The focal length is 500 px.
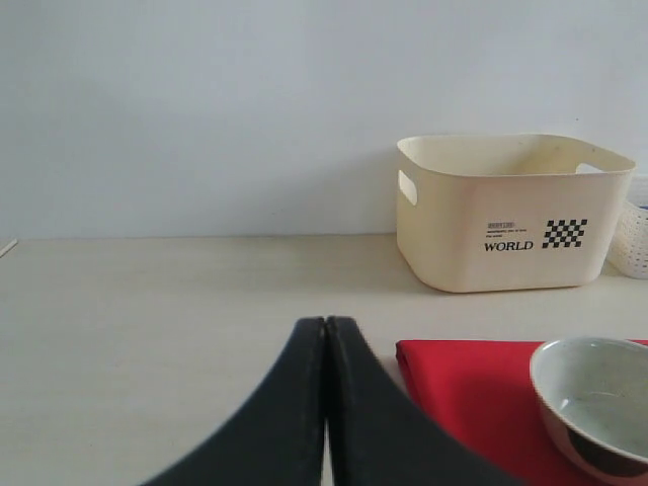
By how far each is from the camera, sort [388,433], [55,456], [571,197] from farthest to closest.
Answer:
[571,197], [55,456], [388,433]

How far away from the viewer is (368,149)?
0.619 metres

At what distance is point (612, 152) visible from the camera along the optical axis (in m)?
0.531

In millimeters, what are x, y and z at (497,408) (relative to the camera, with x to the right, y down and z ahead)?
(118, 127, 338)

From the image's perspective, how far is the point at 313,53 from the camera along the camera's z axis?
0.568m

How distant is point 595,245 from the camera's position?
507mm

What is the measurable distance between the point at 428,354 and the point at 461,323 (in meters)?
0.098

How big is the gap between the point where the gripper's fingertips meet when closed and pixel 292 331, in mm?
353

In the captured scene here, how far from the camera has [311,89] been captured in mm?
586

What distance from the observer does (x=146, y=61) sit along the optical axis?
0.565 m

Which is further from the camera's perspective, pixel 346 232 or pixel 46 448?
pixel 346 232

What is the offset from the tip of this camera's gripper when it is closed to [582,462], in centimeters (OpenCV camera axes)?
(14.6, 10.5, 16.5)

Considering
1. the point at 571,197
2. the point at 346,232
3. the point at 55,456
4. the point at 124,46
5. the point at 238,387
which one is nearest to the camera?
the point at 55,456

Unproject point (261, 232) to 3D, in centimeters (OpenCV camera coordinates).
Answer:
(-8.0, 1.6, 66.2)

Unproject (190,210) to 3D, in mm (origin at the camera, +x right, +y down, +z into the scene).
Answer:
(-169, -13, 644)

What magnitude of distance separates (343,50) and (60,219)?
0.414 m

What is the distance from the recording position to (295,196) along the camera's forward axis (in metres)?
0.642

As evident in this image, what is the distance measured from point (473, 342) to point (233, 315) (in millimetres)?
225

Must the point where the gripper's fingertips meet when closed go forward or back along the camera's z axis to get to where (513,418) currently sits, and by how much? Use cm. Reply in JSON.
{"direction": "forward", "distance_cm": 21.1}

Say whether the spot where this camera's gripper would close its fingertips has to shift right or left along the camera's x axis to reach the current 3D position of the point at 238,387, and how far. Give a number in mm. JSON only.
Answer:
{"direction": "left", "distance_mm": 68}

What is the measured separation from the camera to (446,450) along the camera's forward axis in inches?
2.64

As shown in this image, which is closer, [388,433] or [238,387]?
[388,433]

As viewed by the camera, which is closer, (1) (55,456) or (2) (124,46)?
(1) (55,456)

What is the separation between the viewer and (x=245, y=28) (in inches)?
21.82

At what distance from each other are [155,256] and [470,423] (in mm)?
419

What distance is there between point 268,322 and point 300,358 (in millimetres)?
394

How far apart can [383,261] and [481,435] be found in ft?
0.952
